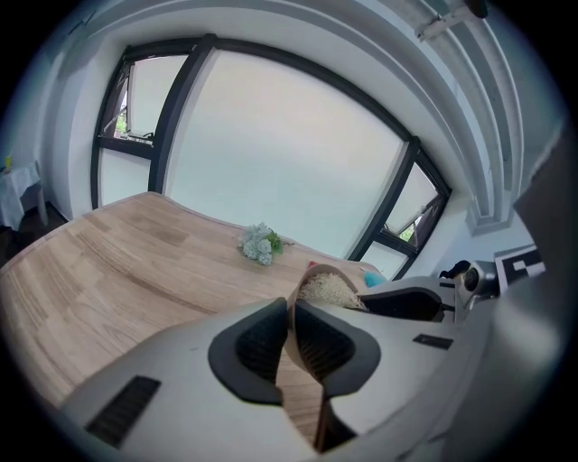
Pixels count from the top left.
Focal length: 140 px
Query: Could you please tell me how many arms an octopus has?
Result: An octopus has eight arms.
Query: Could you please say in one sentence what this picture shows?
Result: A gripper with black fingertips is at the rim of a bowl of pale, grain-like contents above a wooden table, in a room with a large window.
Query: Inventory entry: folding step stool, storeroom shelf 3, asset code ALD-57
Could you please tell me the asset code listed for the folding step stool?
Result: The asset code for the folding step stool is ALD-57.
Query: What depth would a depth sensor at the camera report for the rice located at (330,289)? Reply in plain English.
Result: Depth: 4.9 inches.
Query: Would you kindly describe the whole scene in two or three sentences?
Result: This is a wide-angle view from just behind a gripper with black, ridged fingertips, which are at the rim of a bowl holding pale, grain-like contents. A light wooden tabletop stretches out beyond it, with a bunch of pale blue-green artificial-looking flowers near its far edge. Behind the table is a large dark-framed window with a pale covering, and smaller panes on either side are tilted open.
